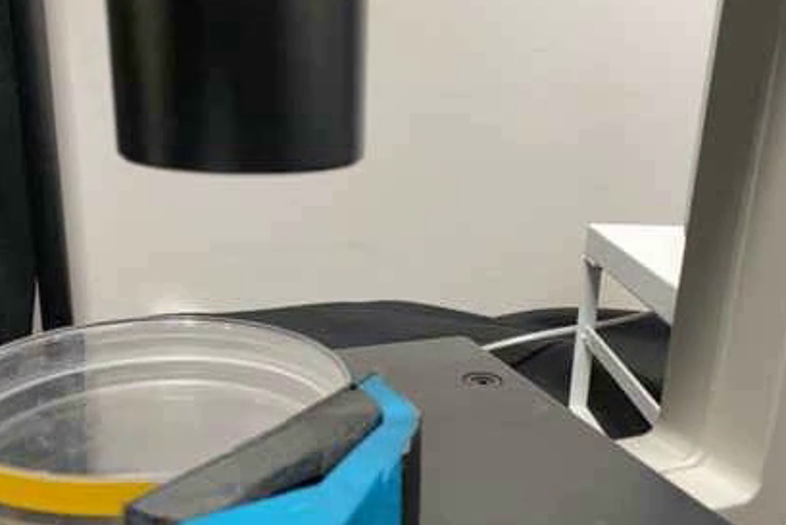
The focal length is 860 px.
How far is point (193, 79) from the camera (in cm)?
13.4
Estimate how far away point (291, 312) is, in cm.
92.7
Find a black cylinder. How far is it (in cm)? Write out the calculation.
Position in the image: (235, 20)
Edge pixels: (108, 21), (362, 21)
Size in pixels = 362 − 108 = 254 px
Actual size ≈ 4.0 cm
Distance = focal length × actual size ÷ size in pixels = 860 × 4.0 ÷ 254 = 13.5 cm
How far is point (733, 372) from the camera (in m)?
0.231
